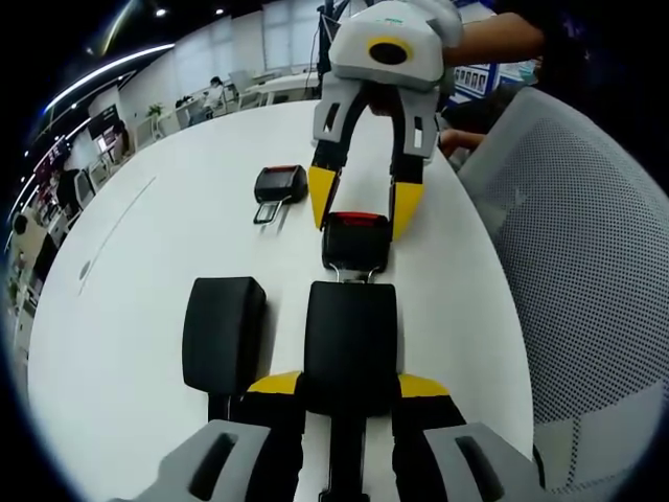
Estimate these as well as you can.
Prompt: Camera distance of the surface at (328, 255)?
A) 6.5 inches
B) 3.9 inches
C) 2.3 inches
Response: A) 6.5 inches

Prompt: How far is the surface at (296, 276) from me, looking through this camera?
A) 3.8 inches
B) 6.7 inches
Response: B) 6.7 inches

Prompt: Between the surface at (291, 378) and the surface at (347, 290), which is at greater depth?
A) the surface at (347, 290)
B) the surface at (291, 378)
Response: A) the surface at (347, 290)

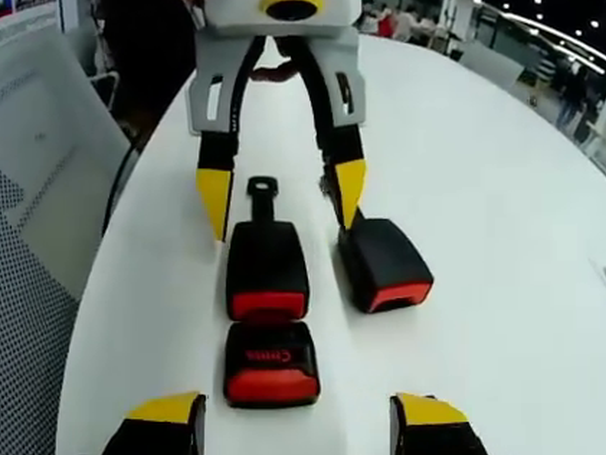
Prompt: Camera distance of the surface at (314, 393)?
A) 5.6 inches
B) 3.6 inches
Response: A) 5.6 inches

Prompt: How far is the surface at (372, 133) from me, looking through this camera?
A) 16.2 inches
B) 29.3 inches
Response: A) 16.2 inches

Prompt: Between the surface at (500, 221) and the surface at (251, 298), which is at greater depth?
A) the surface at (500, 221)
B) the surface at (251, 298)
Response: A) the surface at (500, 221)

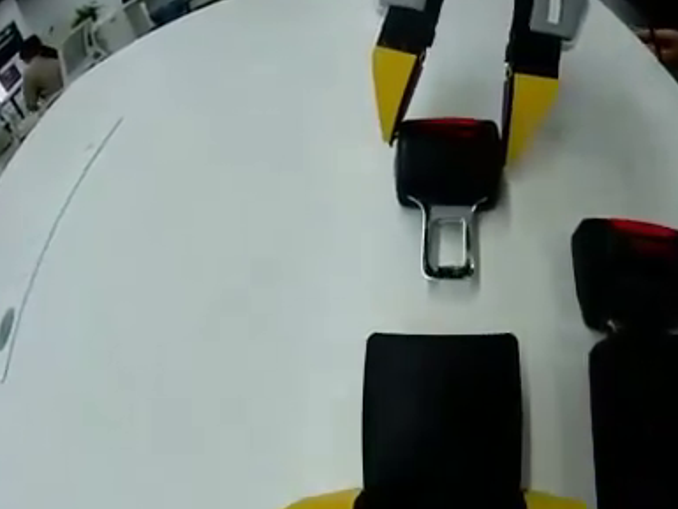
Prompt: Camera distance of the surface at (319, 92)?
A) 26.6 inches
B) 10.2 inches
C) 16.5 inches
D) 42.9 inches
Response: B) 10.2 inches

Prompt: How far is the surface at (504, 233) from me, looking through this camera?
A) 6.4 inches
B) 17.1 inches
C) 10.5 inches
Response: A) 6.4 inches

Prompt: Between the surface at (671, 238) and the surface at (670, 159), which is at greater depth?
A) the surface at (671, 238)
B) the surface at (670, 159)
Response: B) the surface at (670, 159)

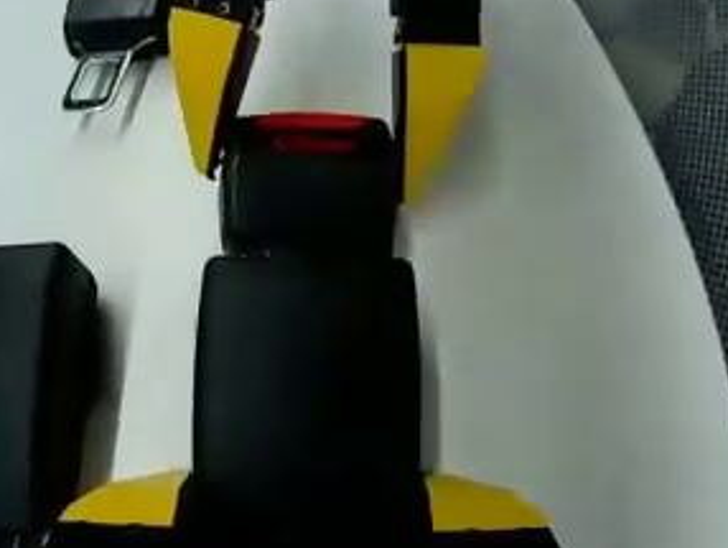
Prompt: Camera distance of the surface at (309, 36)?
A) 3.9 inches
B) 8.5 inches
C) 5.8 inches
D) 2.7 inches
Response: B) 8.5 inches

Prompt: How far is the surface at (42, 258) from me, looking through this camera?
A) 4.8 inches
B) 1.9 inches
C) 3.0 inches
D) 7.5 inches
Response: A) 4.8 inches

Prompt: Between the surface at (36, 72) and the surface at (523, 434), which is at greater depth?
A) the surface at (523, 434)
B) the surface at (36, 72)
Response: B) the surface at (36, 72)

